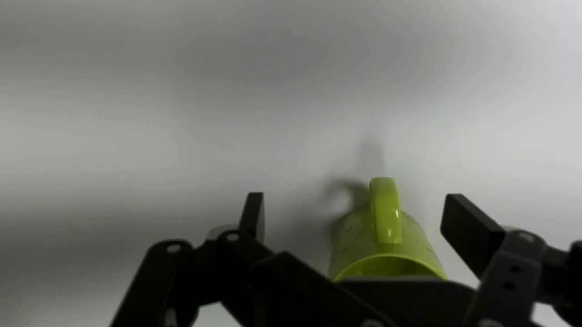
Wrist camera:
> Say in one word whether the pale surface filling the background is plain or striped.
Plain
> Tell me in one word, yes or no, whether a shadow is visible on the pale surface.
Yes
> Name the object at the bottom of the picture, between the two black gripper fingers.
A green mug
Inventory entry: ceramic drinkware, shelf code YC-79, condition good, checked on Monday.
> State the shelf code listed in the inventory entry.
YC-79
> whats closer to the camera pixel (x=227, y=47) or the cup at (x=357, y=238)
the cup at (x=357, y=238)
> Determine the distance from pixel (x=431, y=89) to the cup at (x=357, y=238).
approx. 0.138 meters
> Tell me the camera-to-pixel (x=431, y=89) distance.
approx. 0.275 meters
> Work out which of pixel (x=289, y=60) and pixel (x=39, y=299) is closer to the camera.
pixel (x=289, y=60)
